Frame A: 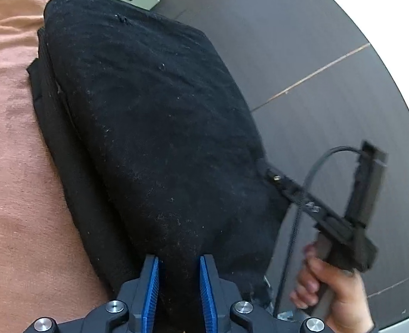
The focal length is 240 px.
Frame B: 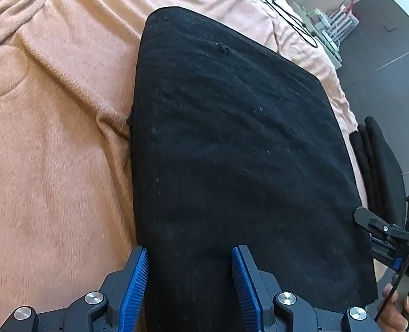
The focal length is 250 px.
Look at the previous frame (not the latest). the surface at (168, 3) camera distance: 112.7 cm
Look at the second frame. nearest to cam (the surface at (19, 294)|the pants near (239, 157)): The surface at (19, 294)
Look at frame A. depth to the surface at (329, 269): 22.6 cm
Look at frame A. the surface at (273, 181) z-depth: 23.8 cm
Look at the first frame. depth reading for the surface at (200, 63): 24.2 cm
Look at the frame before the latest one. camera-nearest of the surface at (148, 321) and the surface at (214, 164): The surface at (148, 321)
